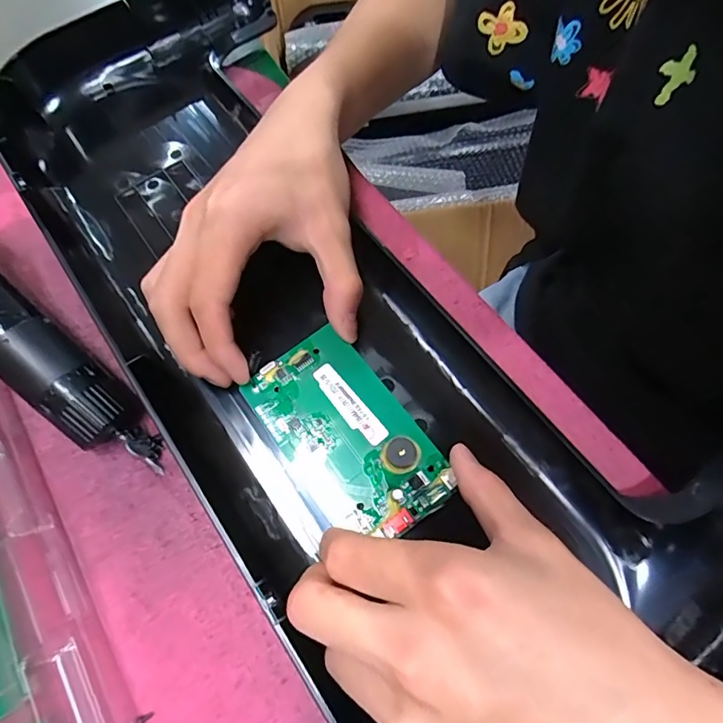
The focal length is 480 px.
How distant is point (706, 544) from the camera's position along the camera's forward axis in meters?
0.207

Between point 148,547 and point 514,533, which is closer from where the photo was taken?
point 514,533

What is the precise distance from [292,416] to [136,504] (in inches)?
3.47

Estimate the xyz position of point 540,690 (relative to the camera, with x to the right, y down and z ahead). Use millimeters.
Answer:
(49, 90, 132)

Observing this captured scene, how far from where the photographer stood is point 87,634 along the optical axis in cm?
21.2

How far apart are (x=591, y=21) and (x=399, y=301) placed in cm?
18.4

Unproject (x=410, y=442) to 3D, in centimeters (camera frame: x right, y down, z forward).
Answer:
(2.3, 3.8, 22.5)

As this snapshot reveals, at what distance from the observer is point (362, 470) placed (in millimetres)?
227

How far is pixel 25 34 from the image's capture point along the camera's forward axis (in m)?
1.915

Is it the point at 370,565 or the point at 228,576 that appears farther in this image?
the point at 228,576

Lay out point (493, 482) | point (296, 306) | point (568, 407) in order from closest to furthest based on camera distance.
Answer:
point (493, 482) → point (568, 407) → point (296, 306)

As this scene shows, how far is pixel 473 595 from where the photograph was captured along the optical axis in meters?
0.141

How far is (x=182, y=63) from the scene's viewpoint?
0.343 meters

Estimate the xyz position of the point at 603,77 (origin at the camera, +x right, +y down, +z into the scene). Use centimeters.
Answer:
(13.9, -16.4, 27.7)

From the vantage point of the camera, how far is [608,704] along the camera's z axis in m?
0.131

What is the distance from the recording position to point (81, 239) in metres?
0.293

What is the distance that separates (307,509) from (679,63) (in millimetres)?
276

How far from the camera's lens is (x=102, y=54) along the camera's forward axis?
0.332 metres

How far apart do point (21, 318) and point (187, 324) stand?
0.077 meters

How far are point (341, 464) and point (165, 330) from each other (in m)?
0.105

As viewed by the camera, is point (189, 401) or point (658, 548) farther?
point (189, 401)

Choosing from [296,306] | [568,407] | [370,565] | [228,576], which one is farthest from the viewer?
[296,306]

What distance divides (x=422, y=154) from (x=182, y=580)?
774mm
